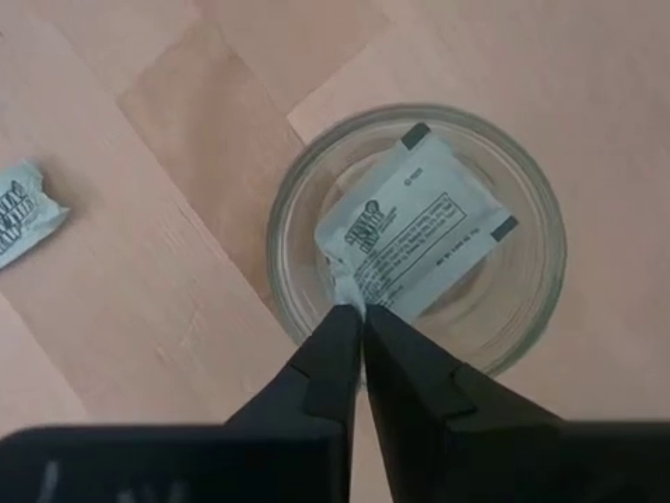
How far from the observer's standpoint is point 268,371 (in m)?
0.171

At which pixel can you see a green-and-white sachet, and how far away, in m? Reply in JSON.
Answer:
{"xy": [417, 238], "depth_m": 0.104}

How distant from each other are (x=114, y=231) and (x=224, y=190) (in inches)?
1.92

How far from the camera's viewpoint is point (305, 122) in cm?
15.8

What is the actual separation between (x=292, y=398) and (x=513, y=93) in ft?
0.417

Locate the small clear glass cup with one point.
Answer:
[523, 299]

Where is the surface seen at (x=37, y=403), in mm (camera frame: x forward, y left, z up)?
(189, 129, -66)

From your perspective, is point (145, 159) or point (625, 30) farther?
point (145, 159)

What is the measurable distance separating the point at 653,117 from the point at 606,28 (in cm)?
3.1

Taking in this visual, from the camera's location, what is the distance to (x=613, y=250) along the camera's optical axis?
0.487ft

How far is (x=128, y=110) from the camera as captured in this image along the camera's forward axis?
0.167 metres

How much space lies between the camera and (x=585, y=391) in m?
0.155

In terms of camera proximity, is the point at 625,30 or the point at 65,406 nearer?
the point at 625,30

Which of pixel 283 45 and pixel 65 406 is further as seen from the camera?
pixel 65 406

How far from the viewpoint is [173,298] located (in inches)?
6.82

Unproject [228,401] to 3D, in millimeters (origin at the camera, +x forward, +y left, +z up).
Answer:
(175, 42, -58)

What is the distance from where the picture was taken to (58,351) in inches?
7.25

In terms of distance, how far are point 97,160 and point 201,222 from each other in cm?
4.9

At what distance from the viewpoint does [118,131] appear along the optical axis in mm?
169
